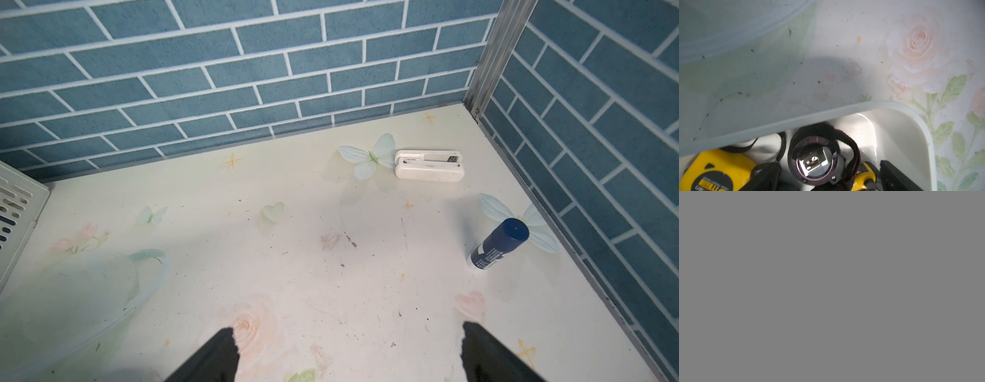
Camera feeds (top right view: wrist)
[request] So which is further, the point at (x=747, y=123) or the point at (x=902, y=112)?
[reply] Of the point at (x=747, y=123) and the point at (x=902, y=112), the more distant from the viewpoint is the point at (x=747, y=123).
[request] Depth of the headlamp seen at (x=814, y=162) from the viewer?
[reply] The headlamp seen at (x=814, y=162) has a depth from the camera of 4.1 inches.
[request] Say the depth of the point at (x=739, y=33).
[reply] Seen from the camera, the point at (x=739, y=33) lies at a depth of 4.5 inches.
